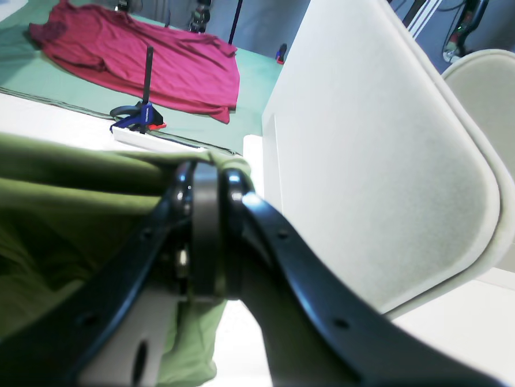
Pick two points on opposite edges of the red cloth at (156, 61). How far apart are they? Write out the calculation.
Physical span ≈ 71.4 cm
Opposite edges: (29, 27), (238, 84)
Span in the image = sqrt((238 - 29)^2 + (84 - 27)^2) = 217 px
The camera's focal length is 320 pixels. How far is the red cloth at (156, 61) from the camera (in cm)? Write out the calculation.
Depth = focal length * physical span / span in the image = 320 * 71.4 / 217 = 105.3 cm
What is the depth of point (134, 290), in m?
0.065
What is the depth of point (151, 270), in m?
0.073
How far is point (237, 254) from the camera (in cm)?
9.6
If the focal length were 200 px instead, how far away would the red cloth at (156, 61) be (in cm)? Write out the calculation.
Depth = focal length * physical span / span in the image = 200 * 71.4 / 217 = 65.8 cm
